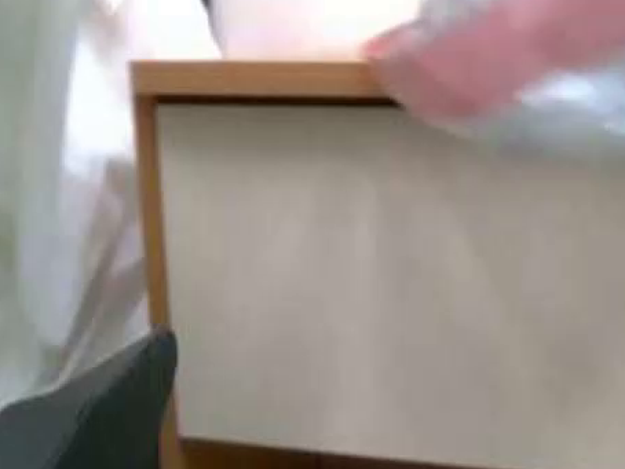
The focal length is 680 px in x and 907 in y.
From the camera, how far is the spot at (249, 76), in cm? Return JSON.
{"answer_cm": 34.2}
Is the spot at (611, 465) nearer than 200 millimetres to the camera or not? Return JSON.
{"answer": false}
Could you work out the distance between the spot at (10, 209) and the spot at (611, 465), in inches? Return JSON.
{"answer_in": 11.5}
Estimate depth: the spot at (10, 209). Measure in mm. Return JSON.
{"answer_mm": 251}
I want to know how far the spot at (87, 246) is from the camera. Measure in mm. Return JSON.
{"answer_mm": 424}
